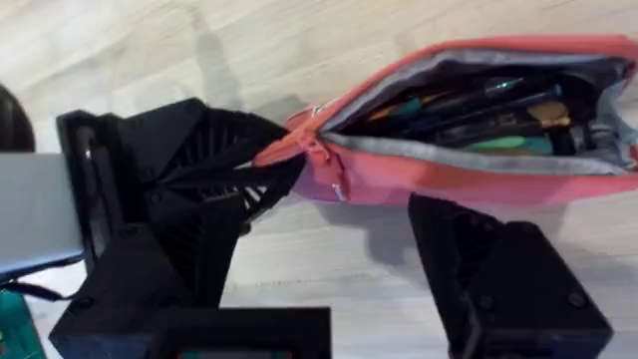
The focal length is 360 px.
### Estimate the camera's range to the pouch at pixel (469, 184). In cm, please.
21.2 cm

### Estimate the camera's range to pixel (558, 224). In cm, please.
25.1 cm

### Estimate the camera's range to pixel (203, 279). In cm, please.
13.3 cm

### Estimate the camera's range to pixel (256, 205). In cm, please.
22.6 cm

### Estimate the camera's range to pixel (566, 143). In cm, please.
21.6 cm

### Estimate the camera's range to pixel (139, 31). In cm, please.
37.8 cm

